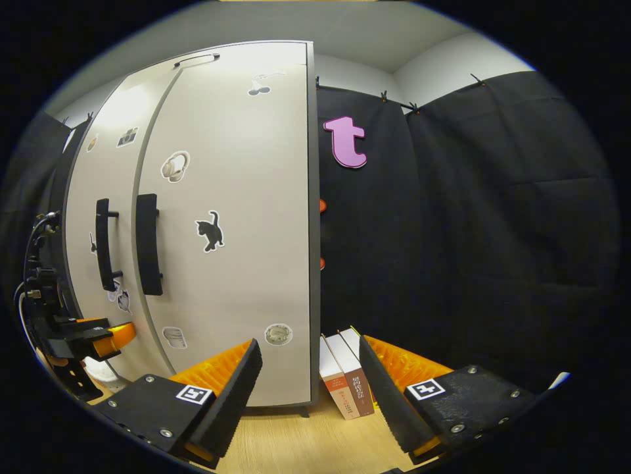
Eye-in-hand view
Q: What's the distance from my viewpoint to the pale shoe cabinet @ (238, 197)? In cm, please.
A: 26.7 cm
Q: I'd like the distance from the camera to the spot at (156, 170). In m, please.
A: 0.223 m
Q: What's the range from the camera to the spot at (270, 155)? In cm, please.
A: 27.9 cm
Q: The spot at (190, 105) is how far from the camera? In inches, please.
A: 9.1 in
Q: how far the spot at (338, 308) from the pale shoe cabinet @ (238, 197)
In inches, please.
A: 27.4 in
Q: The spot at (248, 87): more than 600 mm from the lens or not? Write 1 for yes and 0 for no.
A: 0
